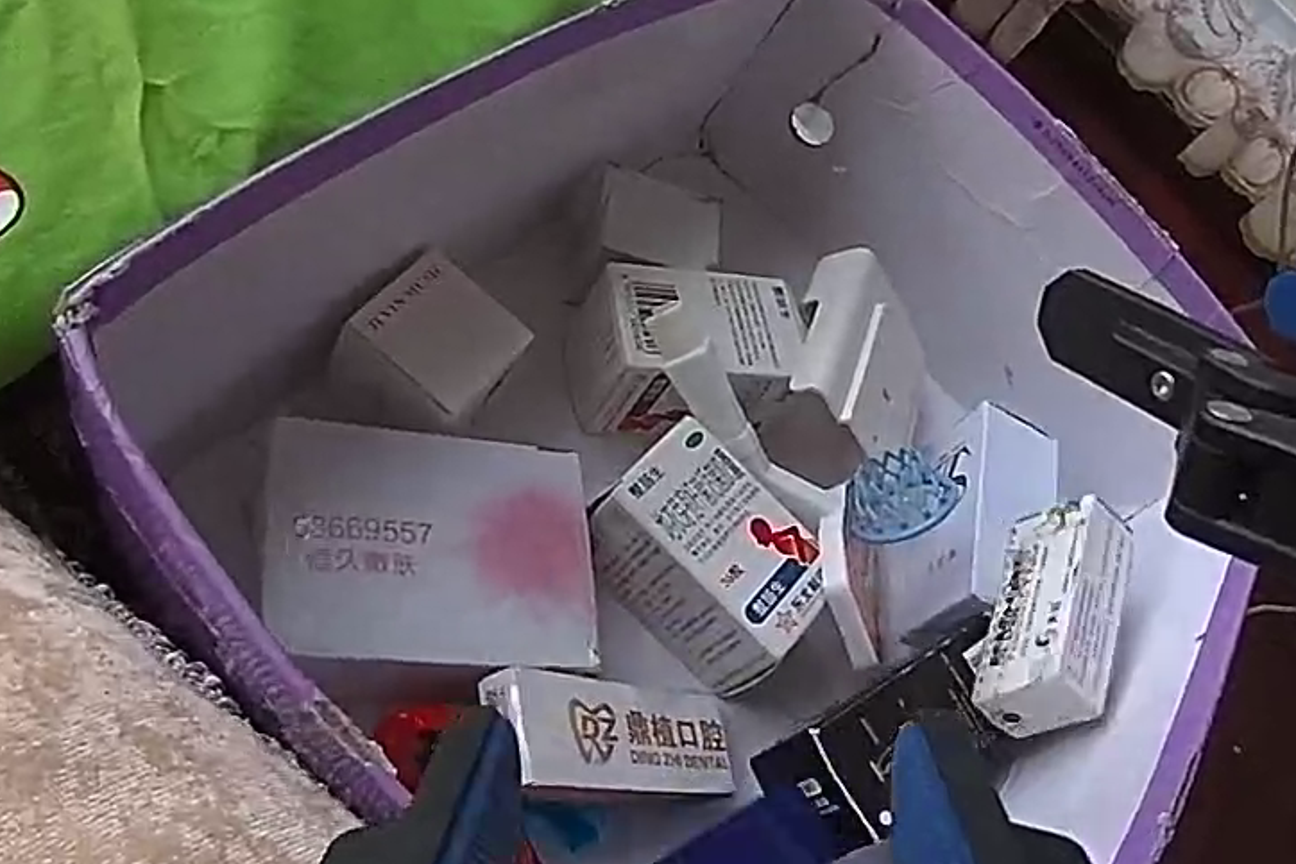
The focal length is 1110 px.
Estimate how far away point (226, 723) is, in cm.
15.8
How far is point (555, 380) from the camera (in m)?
0.349
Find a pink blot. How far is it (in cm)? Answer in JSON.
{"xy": [523, 546], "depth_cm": 28.6}
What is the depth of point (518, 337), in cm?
31.3
